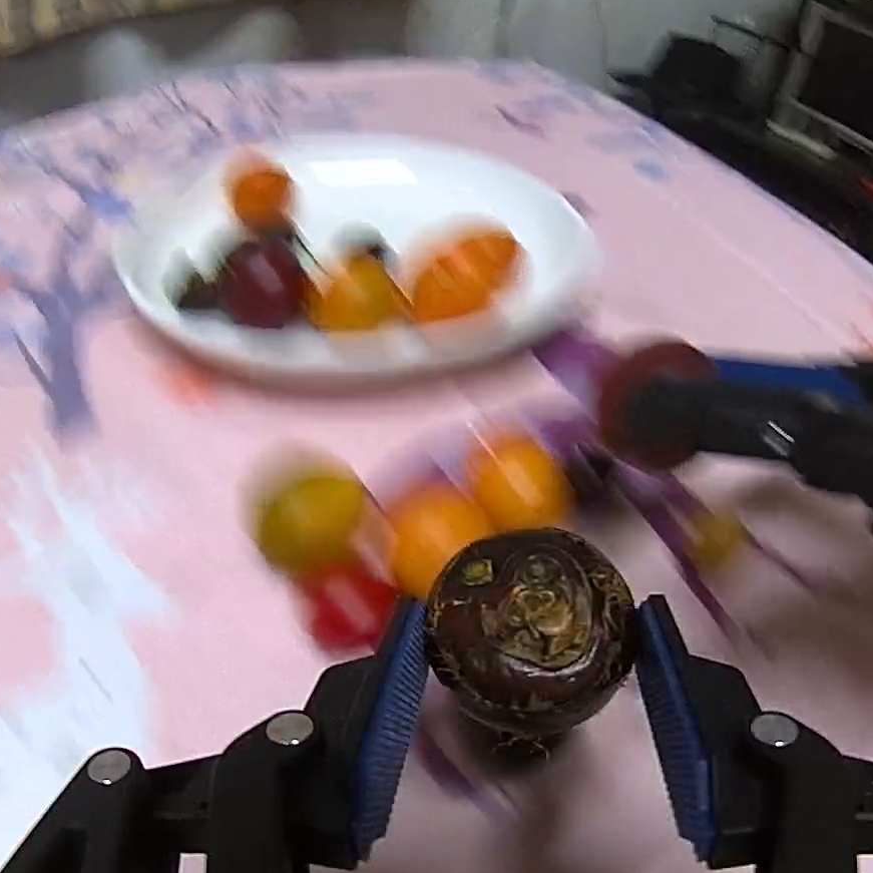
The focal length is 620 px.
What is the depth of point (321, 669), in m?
0.173
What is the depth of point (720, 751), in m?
0.076
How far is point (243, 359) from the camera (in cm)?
22.3
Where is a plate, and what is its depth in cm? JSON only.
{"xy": [558, 242], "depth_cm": 33.8}
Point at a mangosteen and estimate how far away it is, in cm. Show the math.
Pixel: (529, 627)
Edge pixels: (469, 545), (592, 716)
Span in the image = sqrt((592 - 469)**2 + (716 - 545)**2) = 211 px
Physical span ~ 4.2 cm
Depth = focal length * physical span / span in the image = 620 * 4.2 / 211 = 12.3 cm
